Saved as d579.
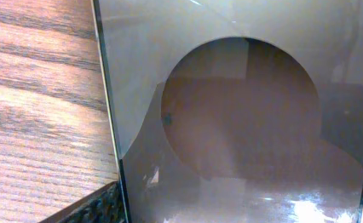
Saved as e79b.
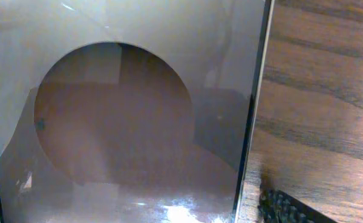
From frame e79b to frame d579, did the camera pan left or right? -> left
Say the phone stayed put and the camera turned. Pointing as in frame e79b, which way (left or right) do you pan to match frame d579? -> left
